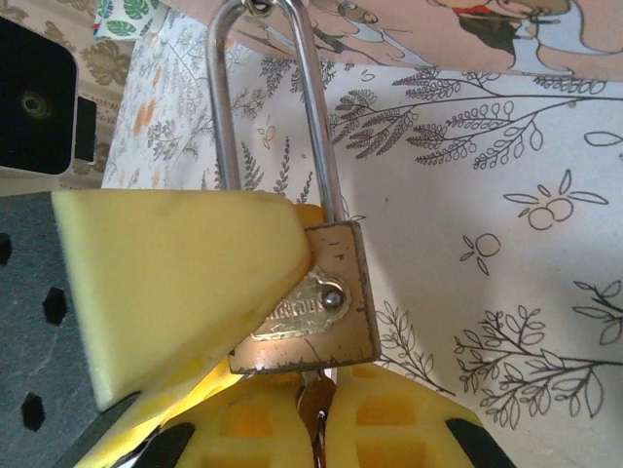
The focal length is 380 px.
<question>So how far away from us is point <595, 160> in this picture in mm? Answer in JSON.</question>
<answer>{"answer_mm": 75}</answer>
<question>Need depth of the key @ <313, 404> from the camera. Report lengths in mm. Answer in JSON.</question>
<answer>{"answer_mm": 73}</answer>
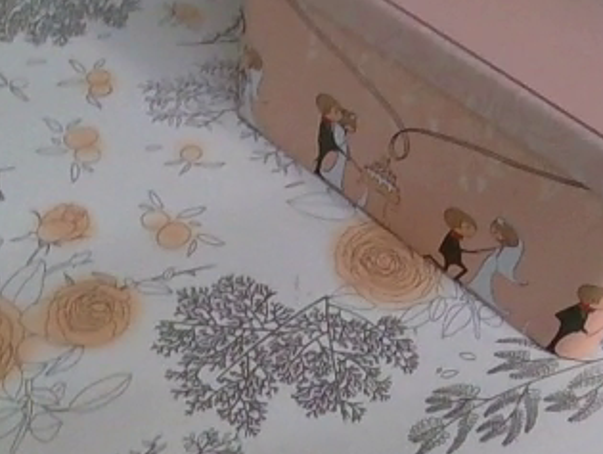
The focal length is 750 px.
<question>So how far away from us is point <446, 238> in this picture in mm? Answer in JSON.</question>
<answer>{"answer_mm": 261}</answer>
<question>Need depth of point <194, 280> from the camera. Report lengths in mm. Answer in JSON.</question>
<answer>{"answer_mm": 259}</answer>
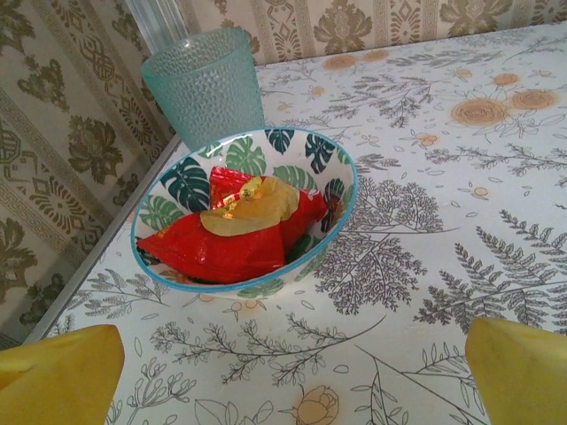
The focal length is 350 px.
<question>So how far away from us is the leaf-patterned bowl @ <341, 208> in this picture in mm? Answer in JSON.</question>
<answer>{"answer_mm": 169}</answer>
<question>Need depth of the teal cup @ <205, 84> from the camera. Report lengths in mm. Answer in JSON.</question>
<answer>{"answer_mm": 214}</answer>
